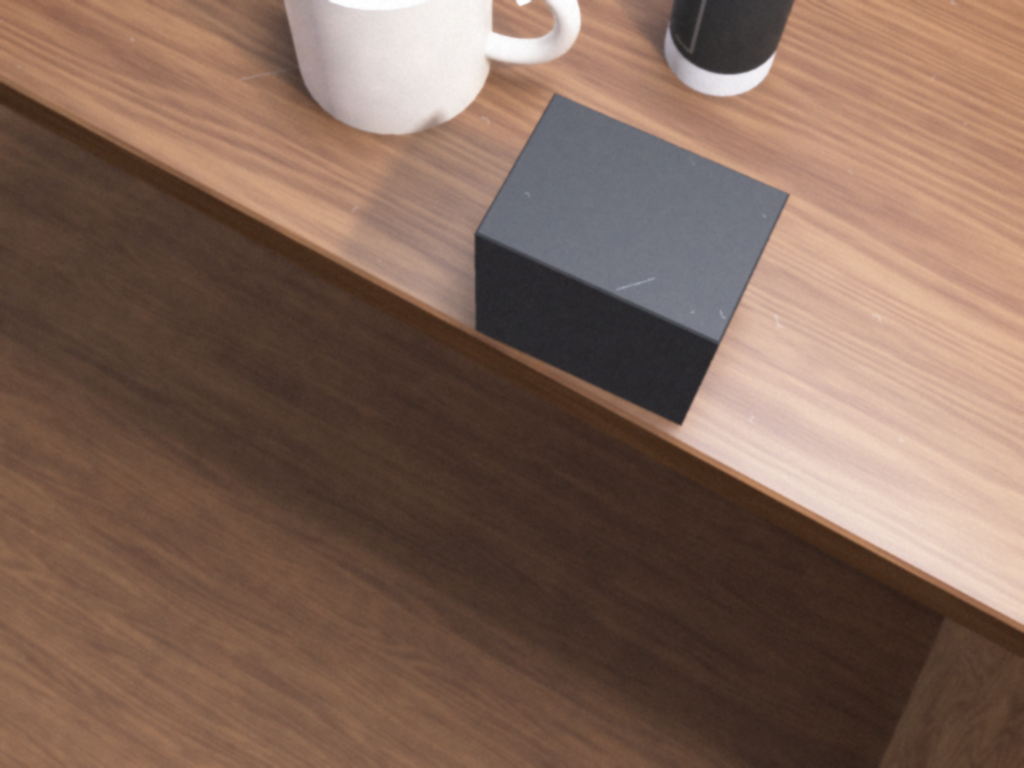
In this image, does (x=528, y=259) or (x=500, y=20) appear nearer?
(x=528, y=259)

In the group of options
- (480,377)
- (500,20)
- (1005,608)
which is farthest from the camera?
(480,377)

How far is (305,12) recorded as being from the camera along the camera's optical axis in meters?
0.456

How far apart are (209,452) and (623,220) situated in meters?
0.854

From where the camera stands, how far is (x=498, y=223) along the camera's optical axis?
40.7 cm

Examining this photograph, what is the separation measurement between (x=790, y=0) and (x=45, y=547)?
3.008ft

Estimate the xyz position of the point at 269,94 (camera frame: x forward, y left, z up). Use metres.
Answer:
(0.519, 0.102, 0.122)

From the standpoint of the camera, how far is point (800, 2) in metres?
0.542

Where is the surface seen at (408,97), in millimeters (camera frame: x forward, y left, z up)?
(490, 41, 114)

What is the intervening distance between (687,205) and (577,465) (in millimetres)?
792

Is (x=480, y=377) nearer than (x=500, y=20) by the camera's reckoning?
No

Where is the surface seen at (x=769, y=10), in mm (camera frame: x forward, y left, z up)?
(473, -99, 143)

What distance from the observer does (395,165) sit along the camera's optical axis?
50.8 centimetres

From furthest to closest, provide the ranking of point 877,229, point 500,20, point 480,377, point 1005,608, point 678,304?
point 480,377 > point 500,20 > point 877,229 > point 1005,608 > point 678,304

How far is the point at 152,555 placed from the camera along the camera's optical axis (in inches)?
45.33

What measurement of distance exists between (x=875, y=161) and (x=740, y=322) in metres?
0.096

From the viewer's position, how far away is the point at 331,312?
1.243 meters

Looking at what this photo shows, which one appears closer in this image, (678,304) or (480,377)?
(678,304)

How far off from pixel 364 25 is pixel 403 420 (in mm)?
777

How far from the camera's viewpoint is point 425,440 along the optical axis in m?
1.197

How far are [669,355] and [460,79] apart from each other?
0.156 meters

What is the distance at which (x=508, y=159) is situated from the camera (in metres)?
0.510

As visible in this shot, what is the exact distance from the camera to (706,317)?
1.302 feet
